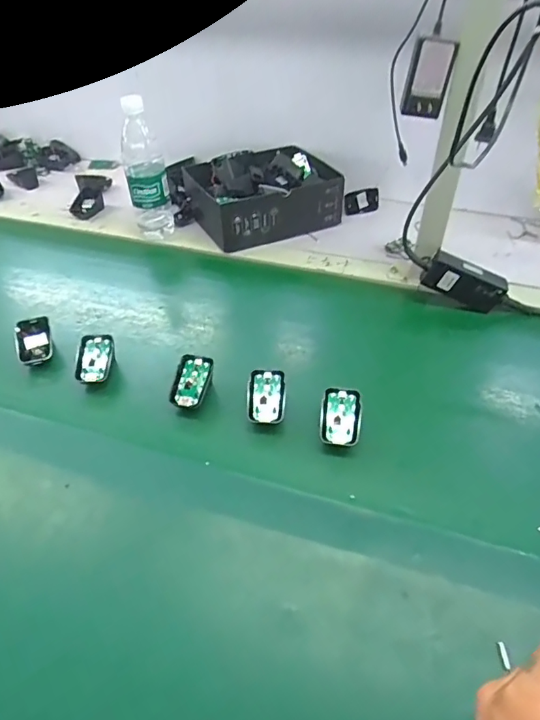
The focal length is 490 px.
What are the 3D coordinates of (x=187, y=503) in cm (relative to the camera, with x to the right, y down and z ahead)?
(-8.7, 15.2, 52.1)

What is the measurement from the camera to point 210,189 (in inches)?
33.71

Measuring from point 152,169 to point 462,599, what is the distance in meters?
0.78

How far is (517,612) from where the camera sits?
447 mm

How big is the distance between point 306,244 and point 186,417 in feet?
1.37

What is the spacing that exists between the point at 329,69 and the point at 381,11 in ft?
0.47

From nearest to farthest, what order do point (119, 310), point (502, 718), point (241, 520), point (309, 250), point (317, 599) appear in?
point (502, 718) → point (317, 599) → point (241, 520) → point (119, 310) → point (309, 250)

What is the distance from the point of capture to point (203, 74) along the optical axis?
104.8cm

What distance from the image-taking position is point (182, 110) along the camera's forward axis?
3.657 feet

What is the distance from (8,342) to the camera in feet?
2.36

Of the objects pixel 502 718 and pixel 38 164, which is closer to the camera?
pixel 502 718

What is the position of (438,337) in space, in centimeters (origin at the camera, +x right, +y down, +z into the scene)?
(23.5, -3.1, 68.6)

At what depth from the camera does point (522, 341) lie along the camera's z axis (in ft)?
2.35

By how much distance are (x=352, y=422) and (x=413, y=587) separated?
0.586ft

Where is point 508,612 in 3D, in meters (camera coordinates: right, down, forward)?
(0.216, 0.229, 0.447)

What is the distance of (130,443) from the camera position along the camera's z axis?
22.83 inches

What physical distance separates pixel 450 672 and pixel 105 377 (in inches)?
19.30

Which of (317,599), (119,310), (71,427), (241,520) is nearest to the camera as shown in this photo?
(317,599)

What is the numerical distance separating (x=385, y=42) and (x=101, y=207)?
58.3cm

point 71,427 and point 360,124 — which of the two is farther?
point 360,124

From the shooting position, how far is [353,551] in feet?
1.54

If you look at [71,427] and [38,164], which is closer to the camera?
[71,427]

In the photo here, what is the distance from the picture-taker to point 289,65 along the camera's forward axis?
0.94 metres
